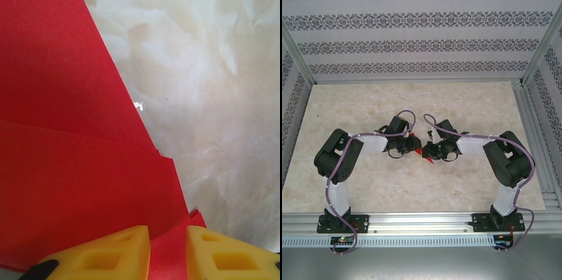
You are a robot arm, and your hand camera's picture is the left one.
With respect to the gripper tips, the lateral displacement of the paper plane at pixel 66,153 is 1 inch left.
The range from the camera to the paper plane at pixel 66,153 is 3 inches.
